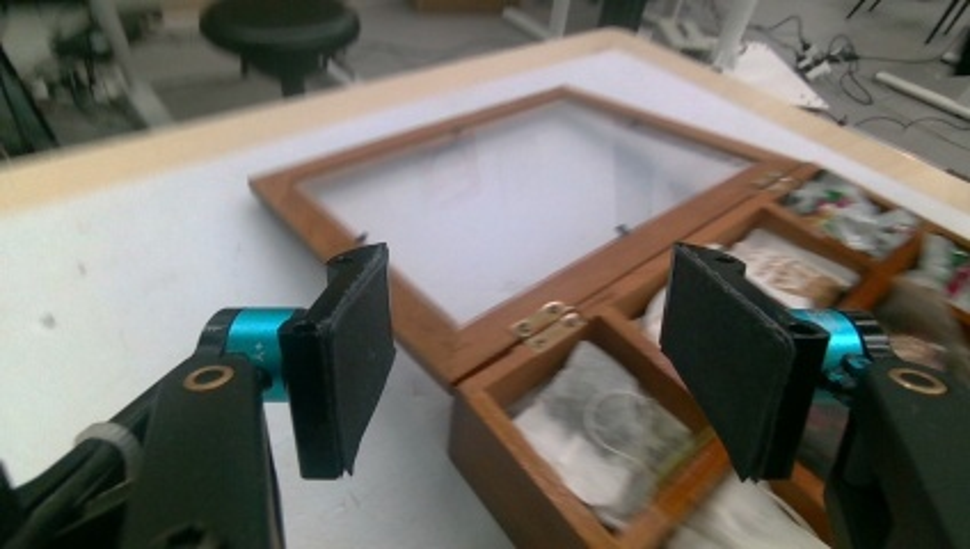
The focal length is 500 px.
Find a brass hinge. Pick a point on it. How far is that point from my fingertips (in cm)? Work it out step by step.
Where the fingertips would meet: pixel (530, 301), depth: about 11.2 cm
Brass hinge: pixel (557, 319), depth: about 18.2 cm
Ahead = object depth - fingertip depth = 18.2 - 11.2 = 7.0 cm
Right of the fingertips: about 1.6 cm
Down from the fingertips: about 1.0 cm
Distance = sqrt(ahead^2 + right^2 + down^2) = sqrt(7.0^2 + 1.6^2 + 1.0^2) = 7.2 cm
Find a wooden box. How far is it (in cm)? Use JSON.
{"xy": [529, 202], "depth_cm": 31.3}
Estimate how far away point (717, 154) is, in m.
0.304
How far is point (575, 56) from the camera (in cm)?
52.8
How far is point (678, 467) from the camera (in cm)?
14.5
